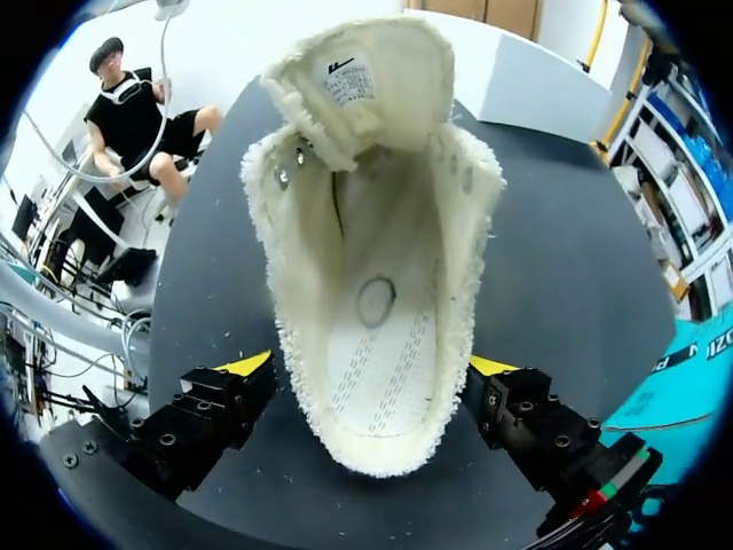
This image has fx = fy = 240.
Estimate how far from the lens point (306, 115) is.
3.3 in
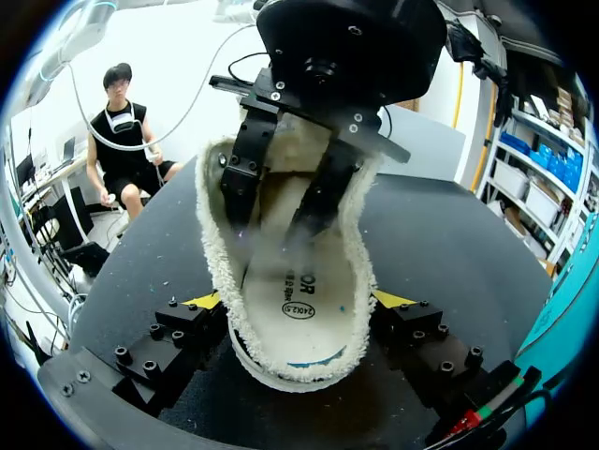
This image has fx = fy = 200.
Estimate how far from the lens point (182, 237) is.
6.8 in
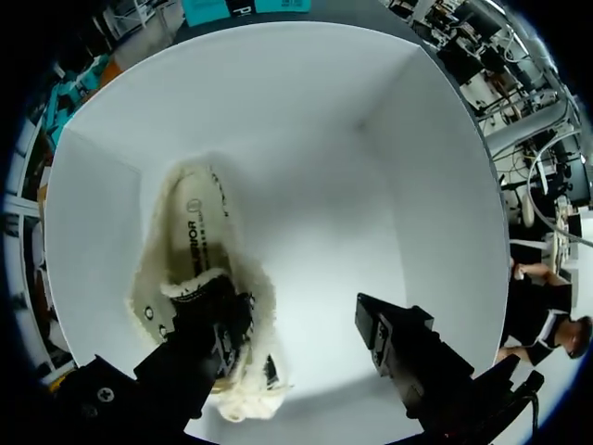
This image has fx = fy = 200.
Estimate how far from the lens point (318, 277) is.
7.8 in
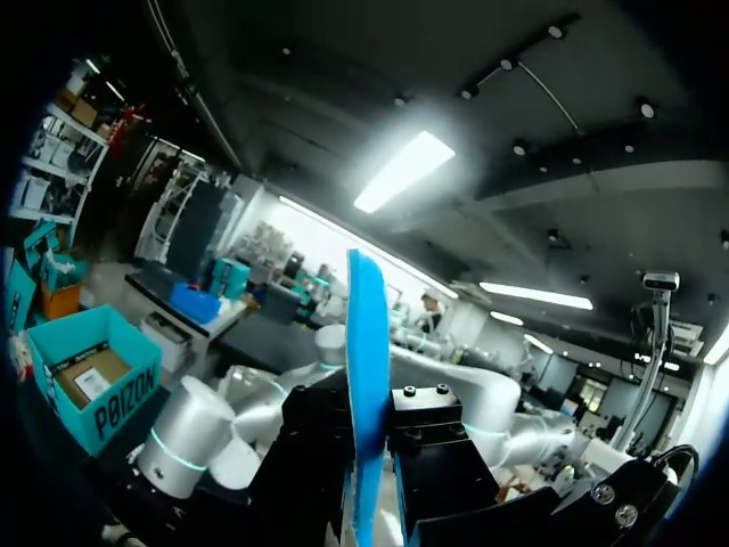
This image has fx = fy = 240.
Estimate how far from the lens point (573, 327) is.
178.9 in
